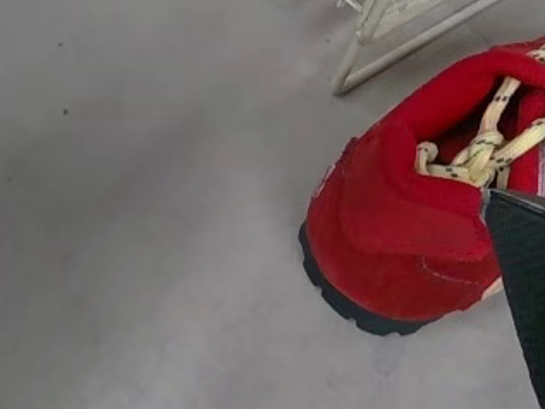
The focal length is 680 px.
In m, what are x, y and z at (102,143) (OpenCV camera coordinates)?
(-0.057, -0.020, 0.217)

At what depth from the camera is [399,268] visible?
0.198 metres

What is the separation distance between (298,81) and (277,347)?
0.097 metres

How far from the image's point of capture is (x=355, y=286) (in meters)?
0.204

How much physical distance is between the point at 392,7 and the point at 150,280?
130mm

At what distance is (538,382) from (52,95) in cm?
17.8

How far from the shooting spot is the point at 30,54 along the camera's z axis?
22.6 centimetres

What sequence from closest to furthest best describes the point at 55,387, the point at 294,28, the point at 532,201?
the point at 532,201 < the point at 55,387 < the point at 294,28

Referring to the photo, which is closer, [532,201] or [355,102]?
[532,201]

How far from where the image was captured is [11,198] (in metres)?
0.202

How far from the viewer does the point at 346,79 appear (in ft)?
0.818

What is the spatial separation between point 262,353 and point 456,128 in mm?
85

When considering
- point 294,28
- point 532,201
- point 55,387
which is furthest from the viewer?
point 294,28

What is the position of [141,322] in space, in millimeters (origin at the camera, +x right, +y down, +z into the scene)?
(-38, 34, 195)

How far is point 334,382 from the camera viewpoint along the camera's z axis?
0.200 meters

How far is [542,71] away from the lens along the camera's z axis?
0.187 meters

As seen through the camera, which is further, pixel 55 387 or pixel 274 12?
pixel 274 12

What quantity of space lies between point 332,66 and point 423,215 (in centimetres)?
9.1

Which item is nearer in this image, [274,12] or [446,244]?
[446,244]

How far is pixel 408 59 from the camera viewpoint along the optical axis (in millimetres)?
259

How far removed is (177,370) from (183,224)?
0.045 meters

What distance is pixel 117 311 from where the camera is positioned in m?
0.195

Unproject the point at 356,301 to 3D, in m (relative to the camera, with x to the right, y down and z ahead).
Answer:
(0.024, 0.028, 0.207)
